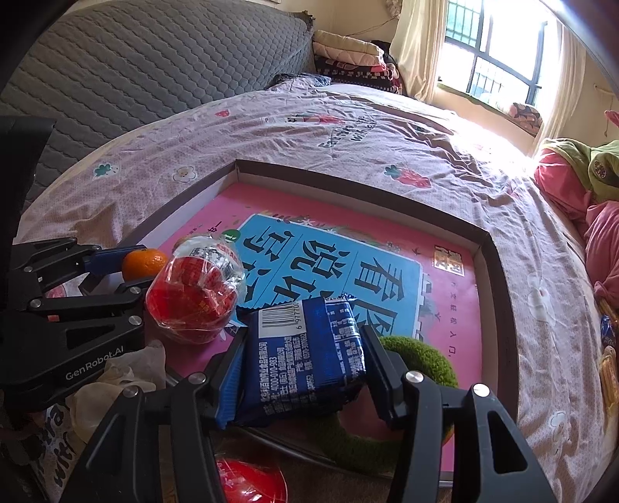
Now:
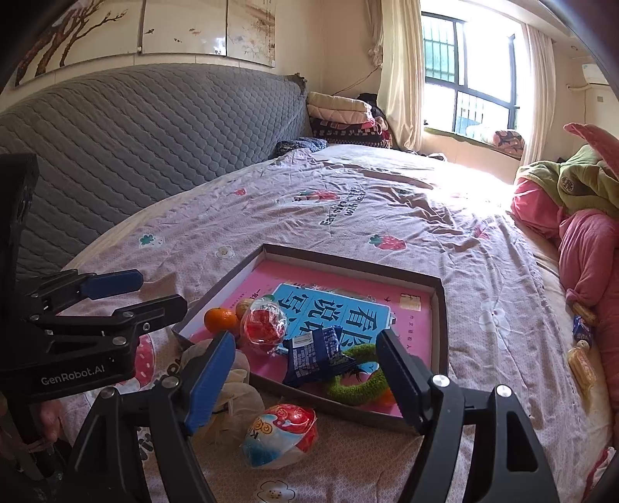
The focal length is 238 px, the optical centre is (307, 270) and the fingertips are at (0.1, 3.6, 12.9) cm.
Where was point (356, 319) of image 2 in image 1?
[371, 279]
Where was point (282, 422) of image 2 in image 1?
out of view
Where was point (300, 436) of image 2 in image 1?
out of view
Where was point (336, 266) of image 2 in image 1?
[339, 194]
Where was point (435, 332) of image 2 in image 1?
[487, 313]
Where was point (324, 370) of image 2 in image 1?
[325, 402]
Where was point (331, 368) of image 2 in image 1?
[340, 397]
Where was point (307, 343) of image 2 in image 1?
[291, 332]
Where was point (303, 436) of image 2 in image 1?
out of view
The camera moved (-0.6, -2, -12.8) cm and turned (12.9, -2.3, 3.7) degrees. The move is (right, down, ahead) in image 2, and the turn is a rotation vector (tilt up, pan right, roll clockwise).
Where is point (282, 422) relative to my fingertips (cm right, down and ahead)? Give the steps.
In image 1: out of view, so can't triangulate
Depth by eye ≈ 15.2 cm
Right of the camera ≈ -1.8 cm
Down from the camera ≈ 11.4 cm
From the fingertips = (right, down, depth) − fingertips = (-1.8, 11.4, 15.2) − (0.1, 3.6, 12.9) = (-1.9, 7.8, 2.3) cm
Between the fingers? no
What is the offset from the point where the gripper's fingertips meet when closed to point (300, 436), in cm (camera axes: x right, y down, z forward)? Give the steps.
In image 1: out of view, so can't triangulate
Depth by eye ≈ 14.4 cm
Right of the camera ≈ -0.5 cm
Down from the camera ≈ 12.2 cm
From the fingertips = (right, down, depth) − fingertips = (-0.5, 12.2, 14.4) − (0.1, 3.6, 12.9) = (-0.6, 8.6, 1.5) cm
Between the fingers? no
